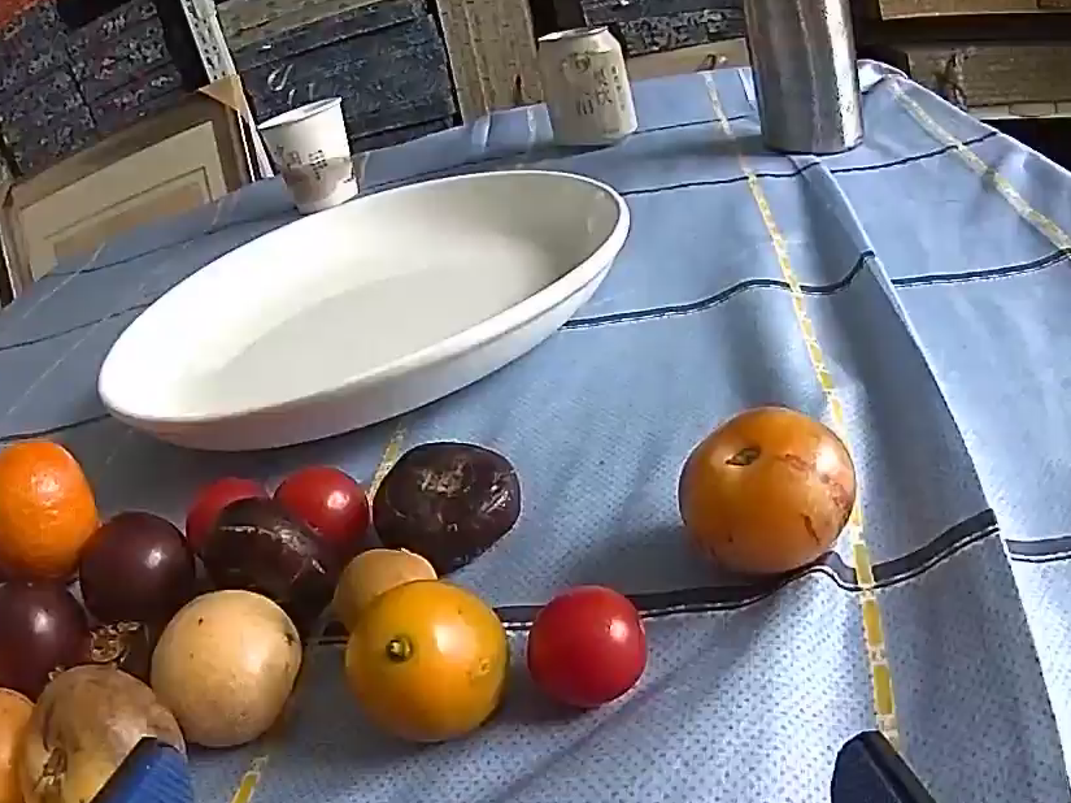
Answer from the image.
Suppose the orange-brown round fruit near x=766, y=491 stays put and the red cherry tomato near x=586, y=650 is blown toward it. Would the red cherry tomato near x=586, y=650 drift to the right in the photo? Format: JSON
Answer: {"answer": "yes"}
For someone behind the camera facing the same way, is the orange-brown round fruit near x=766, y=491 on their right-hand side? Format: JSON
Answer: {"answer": "yes"}
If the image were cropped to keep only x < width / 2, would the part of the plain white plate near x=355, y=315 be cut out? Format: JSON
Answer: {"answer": "no"}
